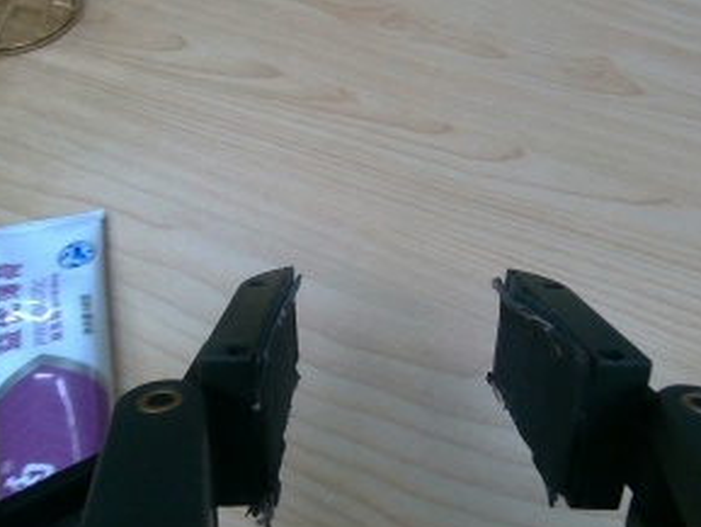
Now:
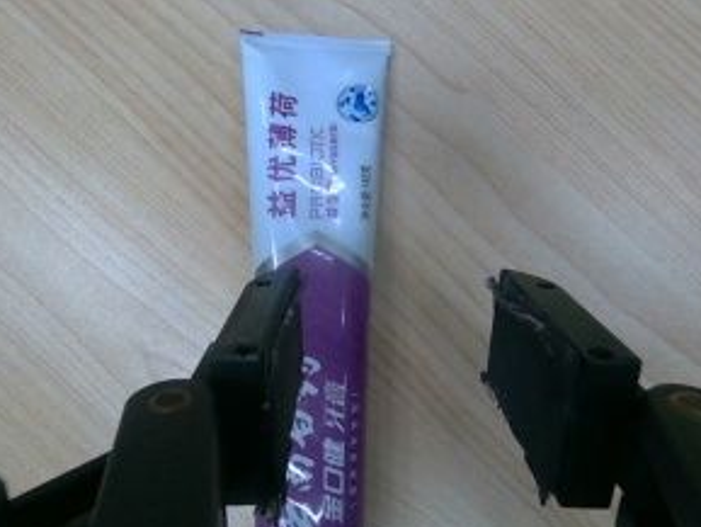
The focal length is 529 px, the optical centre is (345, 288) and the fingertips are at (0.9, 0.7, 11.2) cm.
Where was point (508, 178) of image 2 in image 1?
[223, 276]
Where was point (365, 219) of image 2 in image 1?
[88, 334]
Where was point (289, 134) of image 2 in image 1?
[14, 289]
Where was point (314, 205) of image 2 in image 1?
[38, 334]
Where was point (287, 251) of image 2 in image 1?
[13, 378]
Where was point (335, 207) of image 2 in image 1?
[59, 331]
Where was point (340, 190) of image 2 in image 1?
[63, 317]
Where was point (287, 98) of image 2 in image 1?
[12, 265]
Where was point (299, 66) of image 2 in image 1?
[23, 243]
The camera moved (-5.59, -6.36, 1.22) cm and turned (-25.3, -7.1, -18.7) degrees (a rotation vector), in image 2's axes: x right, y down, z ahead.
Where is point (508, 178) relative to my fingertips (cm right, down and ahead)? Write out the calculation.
Match in image 1: (223, 276)
Lens distortion: small
With the camera's turn undone = (223, 276) rotated by (25.3, 7.1, 18.7) degrees = (332, -4)
Shift in y = -4 - 178 = -182 px
Pixels from centre = -4 - 288 = -292 px
Depth = (focal length * move down - pixels from centre * move ahead) / shift = (529 * (-6.36) - (-292) * 1.22) / (-182) = (-3364.44 - (-356.24)) / (-182) = -3008.2 / (-182) = 16.5 cm
Right of the camera = (x - centre x) * depth / focal length = (508 - 345) * 16.5 / 529 = 5.1 cm
Down from the camera = (y - centre y) * depth / focal length = (178 - 288) * 16.5 / 529 = -3.4 cm
Offset = (right, down, depth) - fingertips = (5.1, -3.4, 16.5) - (0.9, 0.7, 11.2) = (4.2, -4.1, 5.3) cm
Is that point where the fingertips would close? no
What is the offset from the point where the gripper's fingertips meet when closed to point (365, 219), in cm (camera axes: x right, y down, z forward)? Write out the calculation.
Match in image 1: (88, 334)
Lens distortion: small
With the camera's turn undone = (88, 334) rotated by (25.3, 7.1, 18.7) degrees = (183, 19)
Shift in y = 19 - 219 = -200 px
Pixels from centre = 19 - 288 = -269 px
Depth = (focal length * move down - pixels from centre * move ahead) / shift = (529 * (-6.36) - (-269) * 1.22) / (-200) = (-3364.44 - (-328.18)) / (-200) = -3036.26 / (-200) = 15.2 cm
Right of the camera = (x - centre x) * depth / focal length = (365 - 345) * 15.2 / 529 = 0.6 cm
Down from the camera = (y - centre y) * depth / focal length = (219 - 288) * 15.2 / 529 = -2.0 cm
Offset = (right, down, depth) - fingertips = (0.6, -2.0, 15.2) - (0.9, 0.7, 11.2) = (-0.3, -2.7, 4.0) cm
Is that point where the fingertips would close? no
